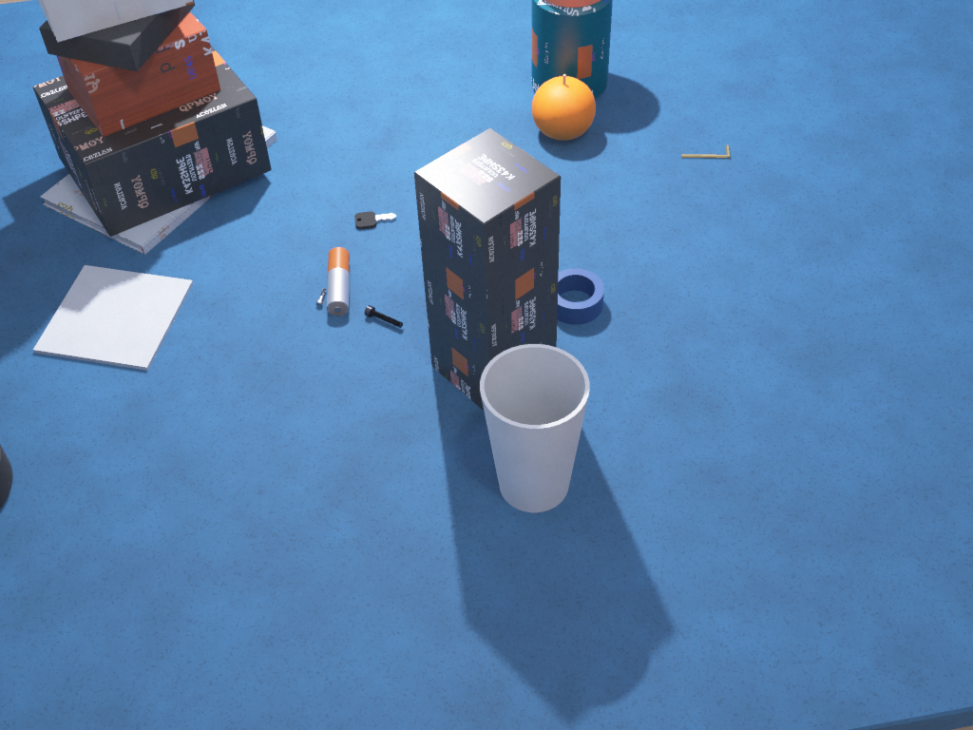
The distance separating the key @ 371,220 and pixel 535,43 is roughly 24.3 centimeters.
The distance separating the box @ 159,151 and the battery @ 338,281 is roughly 19.6 centimeters.
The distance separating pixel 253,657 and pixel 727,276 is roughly 50.5 centimeters.
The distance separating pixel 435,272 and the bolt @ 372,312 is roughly 14.4 centimeters.
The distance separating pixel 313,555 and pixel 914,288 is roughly 54.7 centimeters.
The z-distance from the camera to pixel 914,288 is 102.2 centimeters.
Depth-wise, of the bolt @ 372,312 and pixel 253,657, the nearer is pixel 253,657.
